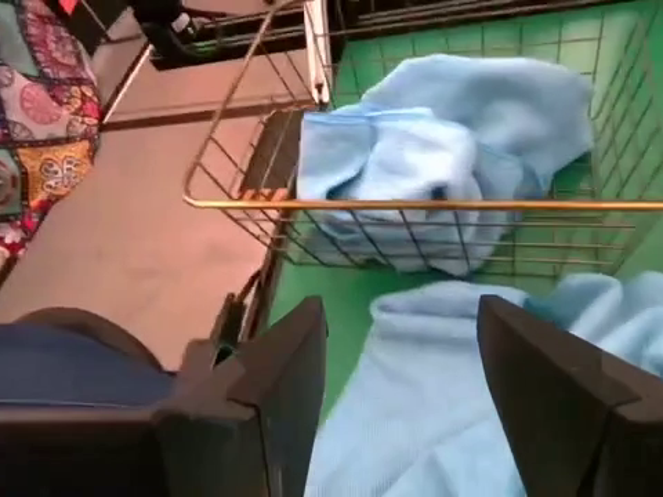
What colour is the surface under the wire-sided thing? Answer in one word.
Green
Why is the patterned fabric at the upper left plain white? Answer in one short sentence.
That fabric isn't plain white; it is a multicoloured patchwork print with a lot of red.
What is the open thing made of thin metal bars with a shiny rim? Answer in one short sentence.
It is a wire basket.
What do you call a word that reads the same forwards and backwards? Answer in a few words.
A palindrome
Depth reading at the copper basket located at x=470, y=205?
0.8 ft
